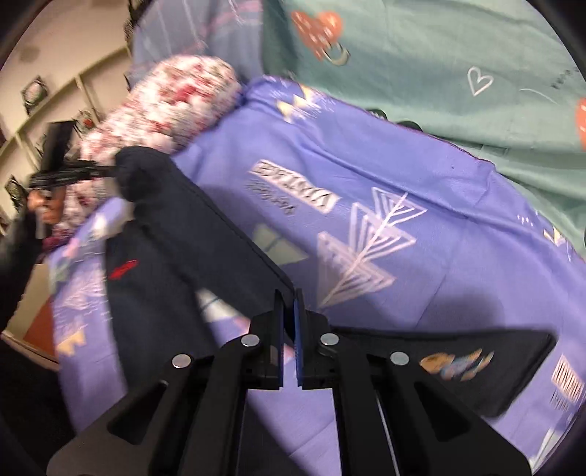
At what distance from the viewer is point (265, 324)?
90 millimetres

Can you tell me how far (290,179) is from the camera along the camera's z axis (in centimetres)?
34.0

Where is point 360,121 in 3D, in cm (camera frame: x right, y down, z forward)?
(13.9, -23.4, 38.8)

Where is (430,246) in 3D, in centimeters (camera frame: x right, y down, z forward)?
(17.6, 0.9, 24.4)

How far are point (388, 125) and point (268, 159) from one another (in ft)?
0.792

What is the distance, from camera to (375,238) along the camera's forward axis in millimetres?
268

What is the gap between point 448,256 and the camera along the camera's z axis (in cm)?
23.0

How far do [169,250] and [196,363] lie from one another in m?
0.289

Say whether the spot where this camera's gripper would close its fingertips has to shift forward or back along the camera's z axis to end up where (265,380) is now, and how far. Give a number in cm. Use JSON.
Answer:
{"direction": "back", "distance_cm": 6.6}

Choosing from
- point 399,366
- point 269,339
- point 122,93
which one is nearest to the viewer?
point 399,366

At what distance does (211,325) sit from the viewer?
255mm

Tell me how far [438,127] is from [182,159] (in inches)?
22.13

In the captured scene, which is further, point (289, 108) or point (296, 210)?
point (289, 108)

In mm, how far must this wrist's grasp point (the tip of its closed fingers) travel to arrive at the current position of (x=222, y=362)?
70

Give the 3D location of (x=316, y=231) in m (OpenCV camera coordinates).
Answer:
(0.034, -0.009, 0.294)

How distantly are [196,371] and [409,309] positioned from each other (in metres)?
0.229

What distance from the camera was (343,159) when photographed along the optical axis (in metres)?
0.345

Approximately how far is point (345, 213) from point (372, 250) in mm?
61

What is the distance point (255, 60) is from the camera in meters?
0.438

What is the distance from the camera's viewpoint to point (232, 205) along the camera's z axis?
0.359 meters

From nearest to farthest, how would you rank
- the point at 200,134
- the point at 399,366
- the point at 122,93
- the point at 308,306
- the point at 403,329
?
the point at 399,366 → the point at 403,329 → the point at 308,306 → the point at 200,134 → the point at 122,93

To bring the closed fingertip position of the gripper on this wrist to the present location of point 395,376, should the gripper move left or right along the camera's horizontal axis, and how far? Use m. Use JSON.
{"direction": "right", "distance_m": 0.032}

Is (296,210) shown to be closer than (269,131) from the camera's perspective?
Yes

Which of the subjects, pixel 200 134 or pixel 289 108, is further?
pixel 200 134

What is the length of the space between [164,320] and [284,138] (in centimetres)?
37.2

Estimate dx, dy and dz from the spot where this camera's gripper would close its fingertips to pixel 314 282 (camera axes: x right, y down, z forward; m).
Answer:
(0.027, 0.016, 0.138)

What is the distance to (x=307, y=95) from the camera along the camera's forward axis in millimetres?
450
